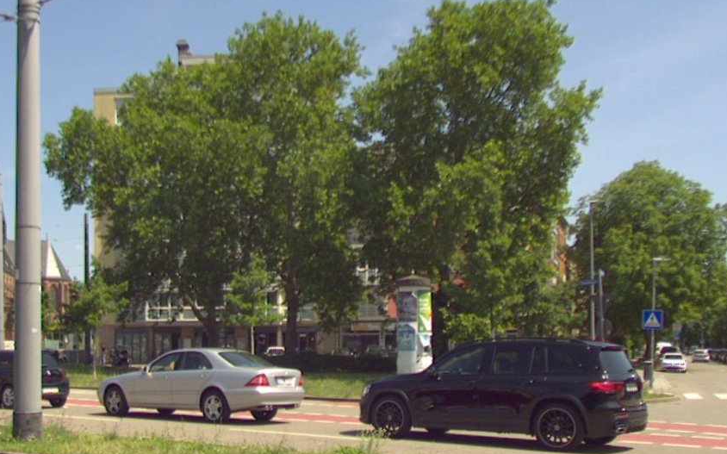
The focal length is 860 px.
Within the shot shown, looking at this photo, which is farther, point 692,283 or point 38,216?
point 692,283

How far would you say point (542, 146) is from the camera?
143 ft

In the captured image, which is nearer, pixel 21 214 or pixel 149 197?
pixel 21 214

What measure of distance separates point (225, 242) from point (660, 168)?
4848cm

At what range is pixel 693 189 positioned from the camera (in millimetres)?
80371

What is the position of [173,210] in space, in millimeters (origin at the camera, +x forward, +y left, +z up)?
(46013, 10310, 911)

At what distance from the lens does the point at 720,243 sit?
3044 inches

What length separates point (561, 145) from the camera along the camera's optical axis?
45.1 metres

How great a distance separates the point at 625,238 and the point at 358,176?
36.2 meters

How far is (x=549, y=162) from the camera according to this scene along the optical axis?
1745 inches

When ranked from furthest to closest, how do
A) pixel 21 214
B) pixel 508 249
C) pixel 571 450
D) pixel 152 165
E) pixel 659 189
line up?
pixel 659 189
pixel 152 165
pixel 508 249
pixel 571 450
pixel 21 214

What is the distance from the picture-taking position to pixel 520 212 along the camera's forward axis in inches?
1731

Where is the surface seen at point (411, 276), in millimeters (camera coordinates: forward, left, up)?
(40507, -2099, -2243)

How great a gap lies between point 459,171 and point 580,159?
744 cm

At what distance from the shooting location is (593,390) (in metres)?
12.4

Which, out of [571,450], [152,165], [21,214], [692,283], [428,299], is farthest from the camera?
[692,283]

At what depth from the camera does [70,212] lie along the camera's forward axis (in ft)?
174

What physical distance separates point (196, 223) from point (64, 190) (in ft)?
38.1

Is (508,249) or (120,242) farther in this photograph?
(120,242)

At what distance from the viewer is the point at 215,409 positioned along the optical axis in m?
16.6

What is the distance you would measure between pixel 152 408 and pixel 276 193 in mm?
29052

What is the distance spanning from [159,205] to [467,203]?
19903 mm

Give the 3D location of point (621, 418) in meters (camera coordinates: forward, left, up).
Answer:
(12.68, -3.62, -2.66)
